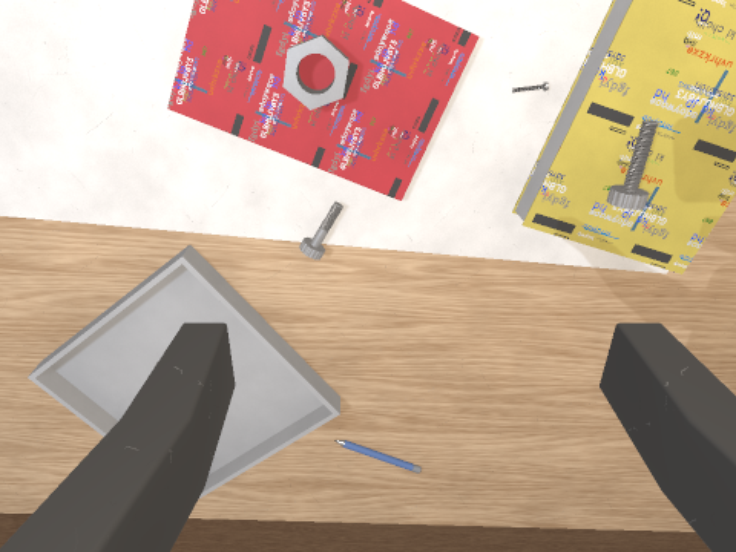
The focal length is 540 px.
Input: Find the distance between the tray located at [144, 336] and the camera. Answer in cm. Tell me briefly.
Output: Roughly 45.5 cm from the viewpoint.
Input: Can you see whether the nut located at [305, 91] or the pen located at [379, 456] is farther from the camera? Tell me briefly.
Output: Looks like the pen.
Input: What's the camera's distance to the bolt located at [321, 233] (cm)? Tell me briefly.
Output: It's 40.5 cm away.
